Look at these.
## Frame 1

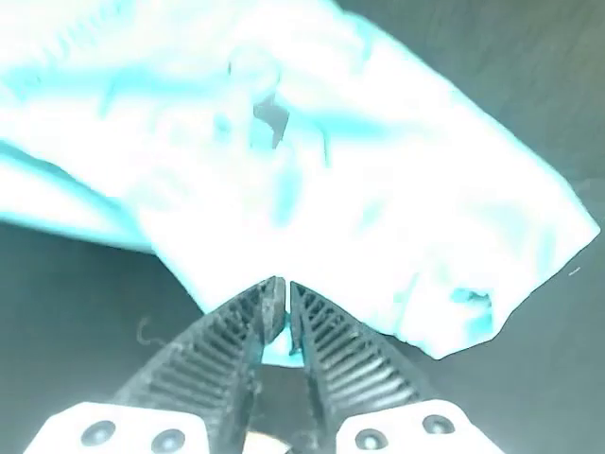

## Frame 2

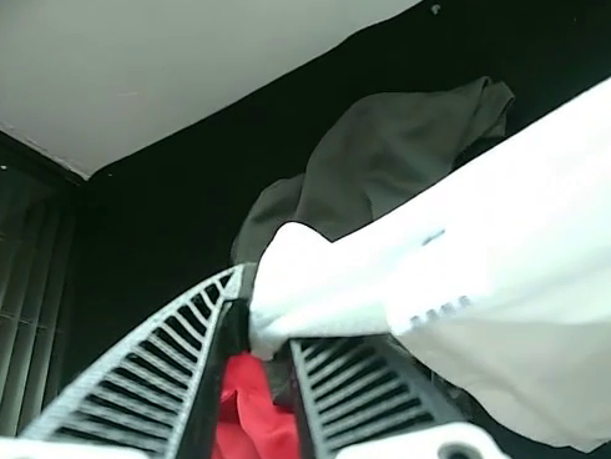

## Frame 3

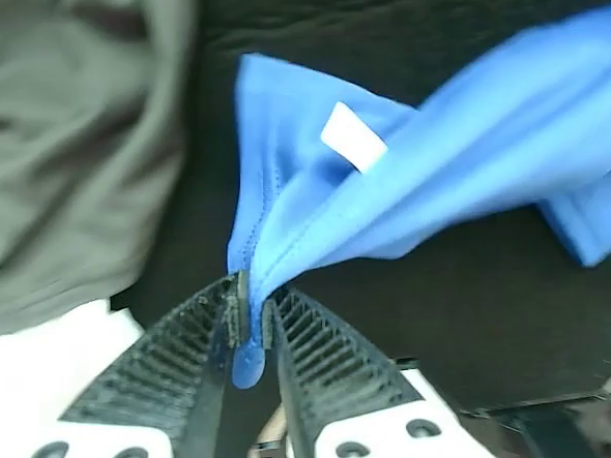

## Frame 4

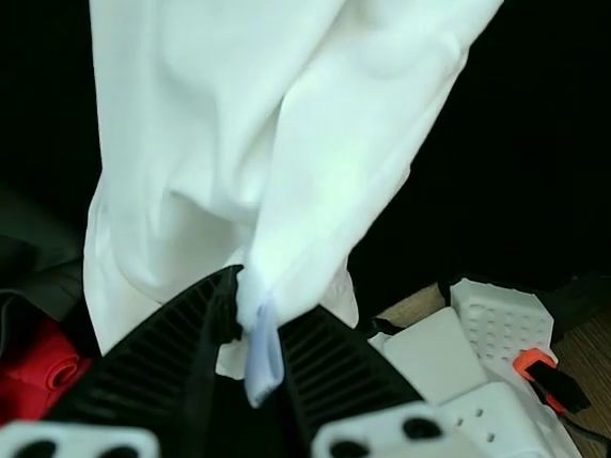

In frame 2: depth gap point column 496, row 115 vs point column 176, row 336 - 398 millimeters.
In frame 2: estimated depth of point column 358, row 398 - 94 millimeters.
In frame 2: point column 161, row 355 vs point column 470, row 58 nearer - Point column 161, row 355.
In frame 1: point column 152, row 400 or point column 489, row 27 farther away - Point column 489, row 27.
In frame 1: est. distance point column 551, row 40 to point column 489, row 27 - 38 millimeters.
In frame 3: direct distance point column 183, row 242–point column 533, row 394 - 226 millimeters.
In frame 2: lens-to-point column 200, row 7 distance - 575 millimeters.
